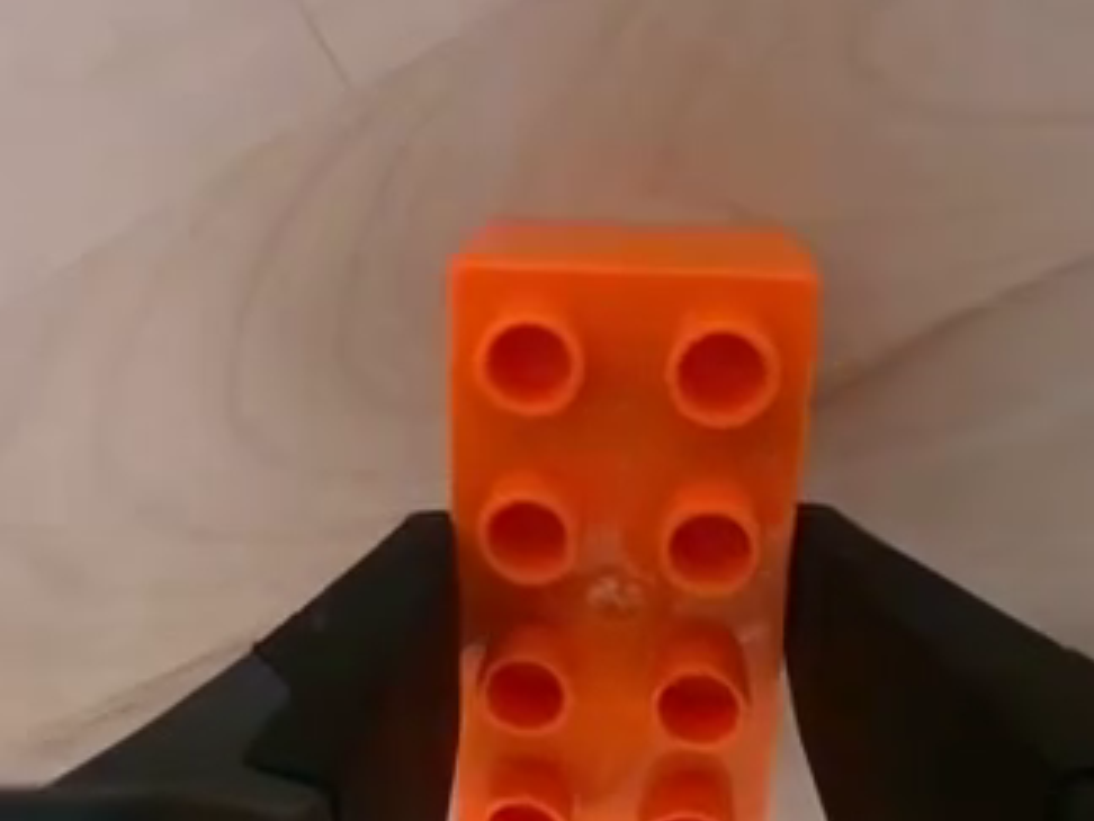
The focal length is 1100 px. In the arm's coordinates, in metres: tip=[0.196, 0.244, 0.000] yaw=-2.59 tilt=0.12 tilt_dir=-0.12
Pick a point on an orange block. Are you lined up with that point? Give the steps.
Orange block: at (622, 579)
Spot straight below the gripper: (623, 575)
Gap right in the image: about 0.000 m
Gap up in the image: about 0.005 m
Image right, in the arm's axes = (cos(yaw), sin(yaw)) = (cos(-2.59), sin(-2.59)) = (-0.852, -0.524)
Image up, in the arm's axes = (-sin(yaw), cos(yaw)) = (0.524, -0.852)
Move = gap right * image right + gap up * image up = 0.000 * (-0.852, -0.524) + 0.005 * (0.524, -0.852) = (0.003, -0.004) m
Goal = tip + move = (0.196, 0.244) + (0.003, -0.004) = (0.199, 0.240) m
Distance to move = sqrt(0.003^2 + (-0.004)^2) = 0.005 m
Lined up (within 0.02 m)? 0.005 < 0.02, so yes
